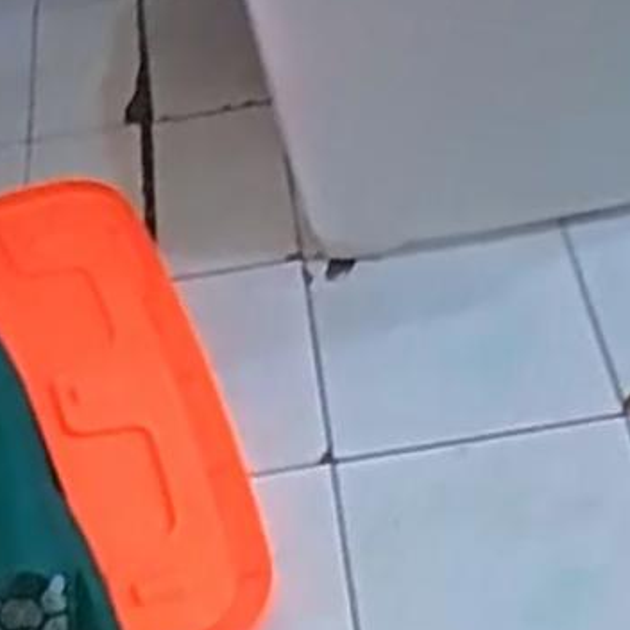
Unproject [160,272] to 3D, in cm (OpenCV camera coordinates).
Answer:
(-17.0, -4.6, 155.4)

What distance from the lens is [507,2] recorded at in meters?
1.322

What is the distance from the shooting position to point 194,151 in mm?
1798

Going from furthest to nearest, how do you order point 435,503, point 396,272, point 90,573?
point 396,272, point 435,503, point 90,573

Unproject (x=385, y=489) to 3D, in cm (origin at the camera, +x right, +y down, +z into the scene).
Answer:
(6.9, 17.0, 137.3)

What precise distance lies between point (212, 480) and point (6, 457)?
20.7cm

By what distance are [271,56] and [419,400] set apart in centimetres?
37.8

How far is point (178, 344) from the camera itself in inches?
58.91

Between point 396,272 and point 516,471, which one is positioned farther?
point 396,272

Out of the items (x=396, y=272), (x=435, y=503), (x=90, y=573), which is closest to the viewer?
(x=90, y=573)

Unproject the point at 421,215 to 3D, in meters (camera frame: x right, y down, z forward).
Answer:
(0.119, -0.111, 1.581)

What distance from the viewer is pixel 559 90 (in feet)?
4.680

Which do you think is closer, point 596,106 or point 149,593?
point 149,593

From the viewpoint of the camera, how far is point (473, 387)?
143.0 cm

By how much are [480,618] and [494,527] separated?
102 mm

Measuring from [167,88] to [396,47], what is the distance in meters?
0.525

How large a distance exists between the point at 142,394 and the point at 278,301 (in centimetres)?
18.3

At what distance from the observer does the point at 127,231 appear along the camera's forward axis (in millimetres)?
1603

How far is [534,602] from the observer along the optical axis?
1.268 metres

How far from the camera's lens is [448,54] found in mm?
1371

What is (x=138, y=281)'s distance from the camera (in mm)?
1553

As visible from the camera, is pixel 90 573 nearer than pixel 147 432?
Yes

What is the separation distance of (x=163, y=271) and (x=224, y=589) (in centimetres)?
40.6
